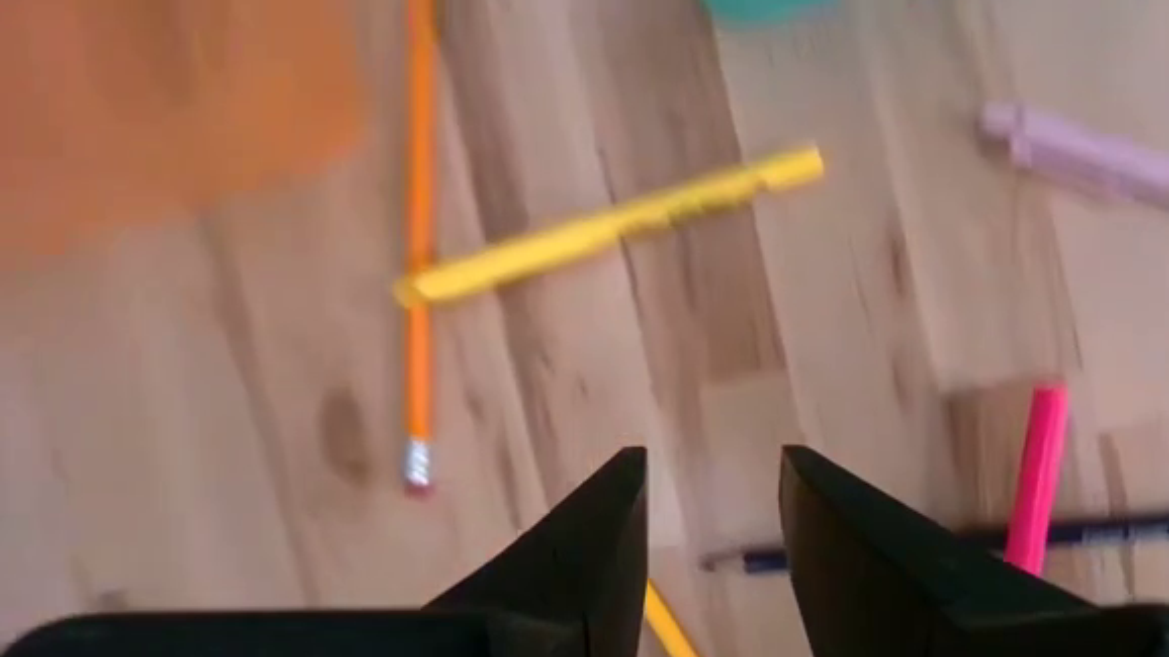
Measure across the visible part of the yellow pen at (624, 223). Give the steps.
Actual span ~ 14.0 cm
Edges: (397, 297), (822, 159)
Apparent span = sqrt((822 - 397)**2 + (297 - 159)**2) = 447 px
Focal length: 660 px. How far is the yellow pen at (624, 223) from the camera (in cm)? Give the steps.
Depth = focal length * actual span / apparent span = 660 * 14.0 / 447 = 20.7 cm
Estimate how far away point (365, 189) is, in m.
0.221
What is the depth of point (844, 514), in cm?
7.8
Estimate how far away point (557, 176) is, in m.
0.214
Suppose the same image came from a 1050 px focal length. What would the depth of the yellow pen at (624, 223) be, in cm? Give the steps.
Depth = focal length * actual span / apparent span = 1050 * 14.0 / 447 = 32.9 cm
